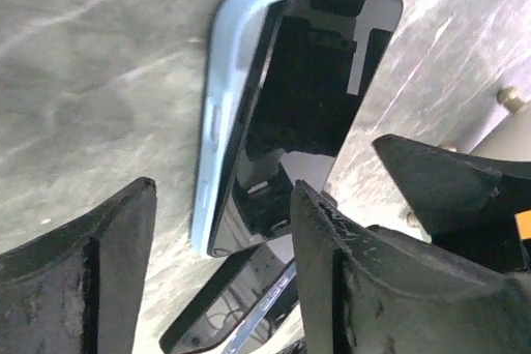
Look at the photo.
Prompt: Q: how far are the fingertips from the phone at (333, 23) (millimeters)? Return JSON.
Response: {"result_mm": 81}

